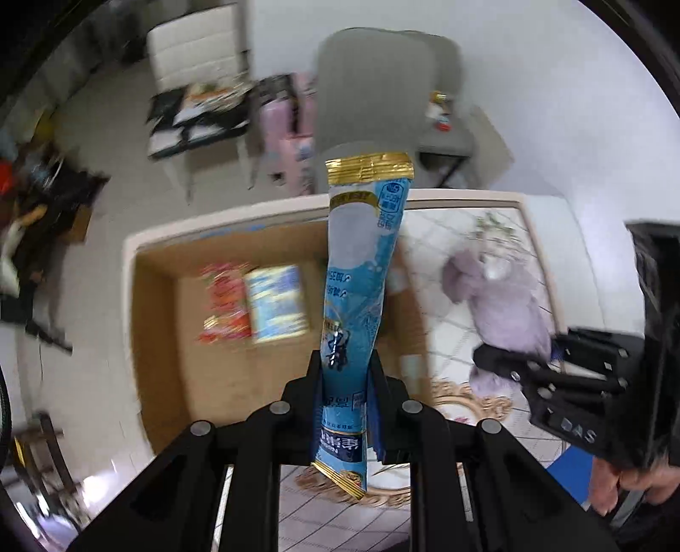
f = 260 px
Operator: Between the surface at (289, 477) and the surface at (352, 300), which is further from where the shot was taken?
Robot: surface at (289, 477)
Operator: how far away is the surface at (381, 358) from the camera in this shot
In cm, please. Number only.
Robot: 37.2
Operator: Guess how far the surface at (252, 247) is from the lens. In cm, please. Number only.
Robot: 32.8
